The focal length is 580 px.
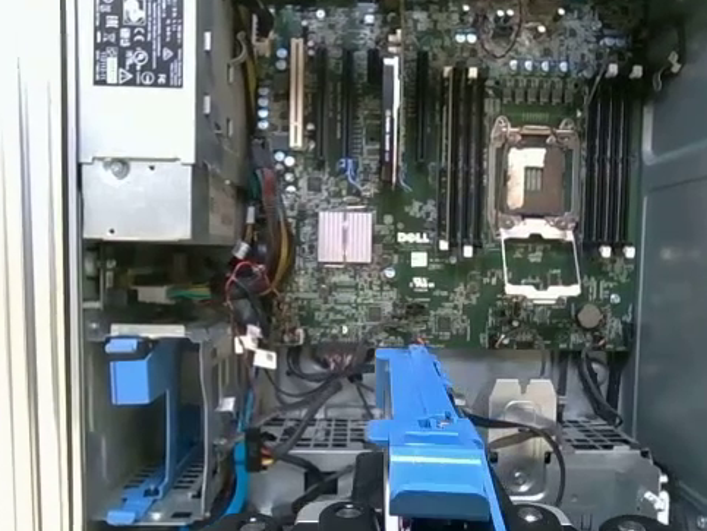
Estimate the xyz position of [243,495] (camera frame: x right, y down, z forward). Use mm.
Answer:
(-69, 145, 360)

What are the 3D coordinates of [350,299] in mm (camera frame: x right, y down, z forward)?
(-2, 29, 493)

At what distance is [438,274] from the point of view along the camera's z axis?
49.2cm

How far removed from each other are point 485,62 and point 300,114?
160 mm

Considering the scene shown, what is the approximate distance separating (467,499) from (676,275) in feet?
1.30

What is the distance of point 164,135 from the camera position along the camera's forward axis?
0.34m

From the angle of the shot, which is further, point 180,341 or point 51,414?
point 180,341

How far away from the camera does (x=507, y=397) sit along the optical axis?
1.341ft

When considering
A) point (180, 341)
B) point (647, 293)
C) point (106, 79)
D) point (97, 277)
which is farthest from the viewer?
point (647, 293)

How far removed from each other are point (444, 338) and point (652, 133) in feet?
0.81

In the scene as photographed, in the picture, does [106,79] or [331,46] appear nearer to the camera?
[106,79]

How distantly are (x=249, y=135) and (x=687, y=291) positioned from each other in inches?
14.19

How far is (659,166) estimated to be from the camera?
0.47 metres

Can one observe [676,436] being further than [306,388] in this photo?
No

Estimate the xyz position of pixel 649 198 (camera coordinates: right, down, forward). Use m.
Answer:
(0.249, -0.057, 0.480)

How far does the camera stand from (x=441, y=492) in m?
0.11

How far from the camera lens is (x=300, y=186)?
1.612ft

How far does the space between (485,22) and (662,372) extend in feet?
1.05

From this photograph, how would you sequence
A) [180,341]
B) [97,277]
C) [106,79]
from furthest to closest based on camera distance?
1. [180,341]
2. [97,277]
3. [106,79]

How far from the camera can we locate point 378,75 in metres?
0.49

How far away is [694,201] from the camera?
41.0 centimetres

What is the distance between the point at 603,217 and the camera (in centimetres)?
48.8

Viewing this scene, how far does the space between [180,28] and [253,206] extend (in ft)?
0.57
